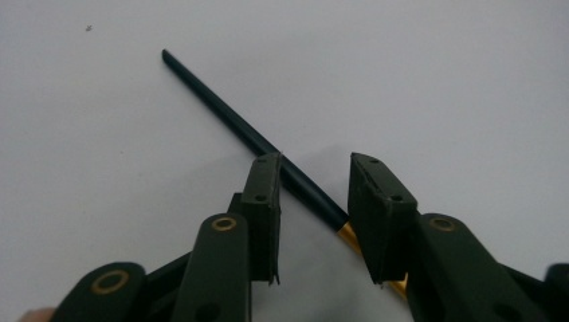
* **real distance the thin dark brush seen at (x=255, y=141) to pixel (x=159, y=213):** 4.6 cm
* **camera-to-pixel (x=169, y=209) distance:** 11.0 cm
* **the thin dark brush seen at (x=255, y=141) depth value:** 12.1 cm
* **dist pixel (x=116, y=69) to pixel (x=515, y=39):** 21.2 cm
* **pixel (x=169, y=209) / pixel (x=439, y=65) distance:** 14.7 cm
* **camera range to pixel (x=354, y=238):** 10.8 cm
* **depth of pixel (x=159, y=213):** 10.9 cm
